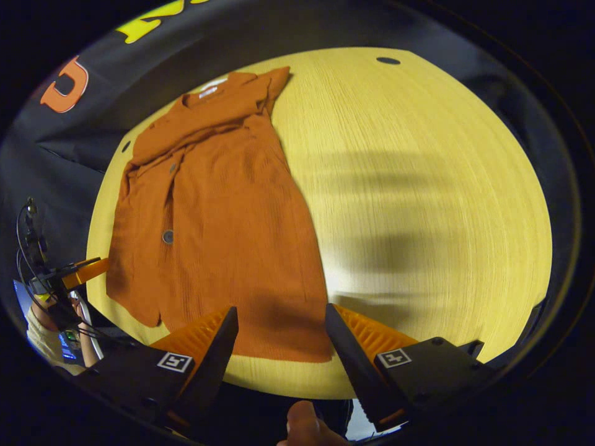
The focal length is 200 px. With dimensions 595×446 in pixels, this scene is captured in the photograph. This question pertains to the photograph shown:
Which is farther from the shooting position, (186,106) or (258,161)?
(186,106)

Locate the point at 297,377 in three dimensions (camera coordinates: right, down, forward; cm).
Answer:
(0.5, 18.4, 14.9)

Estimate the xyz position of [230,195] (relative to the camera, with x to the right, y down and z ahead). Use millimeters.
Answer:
(-78, -37, 222)

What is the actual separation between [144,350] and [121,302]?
340mm

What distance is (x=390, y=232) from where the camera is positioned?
17.2 centimetres

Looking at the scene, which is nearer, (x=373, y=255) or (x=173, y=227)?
(x=373, y=255)

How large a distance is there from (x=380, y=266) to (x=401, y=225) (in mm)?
48

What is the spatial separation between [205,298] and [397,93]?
1.361ft

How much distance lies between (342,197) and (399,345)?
15.8cm

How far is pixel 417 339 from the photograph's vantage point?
13.2 cm

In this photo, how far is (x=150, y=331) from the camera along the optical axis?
212mm

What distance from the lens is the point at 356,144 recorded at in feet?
0.687

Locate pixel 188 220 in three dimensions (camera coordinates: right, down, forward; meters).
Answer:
(-0.140, -0.004, 0.229)

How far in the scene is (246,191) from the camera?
0.711 ft

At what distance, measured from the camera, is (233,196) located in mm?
220

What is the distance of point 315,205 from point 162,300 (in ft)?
0.784

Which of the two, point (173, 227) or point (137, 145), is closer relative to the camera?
point (173, 227)

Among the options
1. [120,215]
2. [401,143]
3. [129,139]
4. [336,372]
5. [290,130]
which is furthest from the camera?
[129,139]

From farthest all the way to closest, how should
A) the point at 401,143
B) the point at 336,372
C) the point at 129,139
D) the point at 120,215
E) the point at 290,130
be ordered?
the point at 129,139 > the point at 120,215 > the point at 290,130 > the point at 401,143 > the point at 336,372

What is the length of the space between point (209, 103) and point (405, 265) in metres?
0.475

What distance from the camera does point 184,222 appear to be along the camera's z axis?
229mm

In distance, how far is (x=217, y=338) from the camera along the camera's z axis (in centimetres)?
8.9

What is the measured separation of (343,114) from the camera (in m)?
0.228
